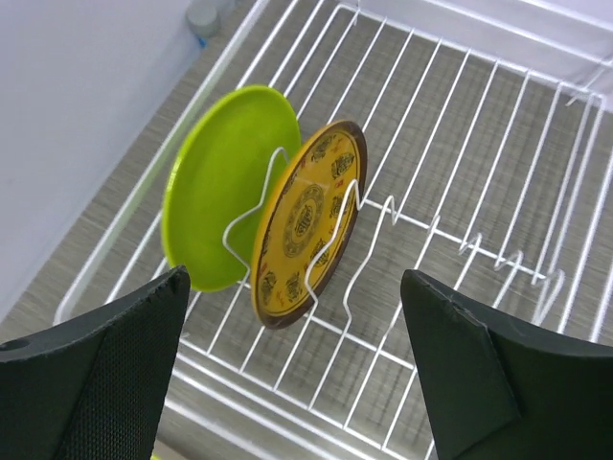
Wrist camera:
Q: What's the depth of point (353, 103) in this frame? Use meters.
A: About 0.369 meters.
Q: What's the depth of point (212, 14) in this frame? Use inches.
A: About 15.4 inches from the camera.
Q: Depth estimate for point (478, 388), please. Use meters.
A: Approximately 0.088 meters.
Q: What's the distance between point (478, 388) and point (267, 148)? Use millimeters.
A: Around 228 millimeters.
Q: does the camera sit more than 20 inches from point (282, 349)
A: no
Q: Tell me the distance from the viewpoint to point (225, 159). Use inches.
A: Estimated at 9.9 inches.
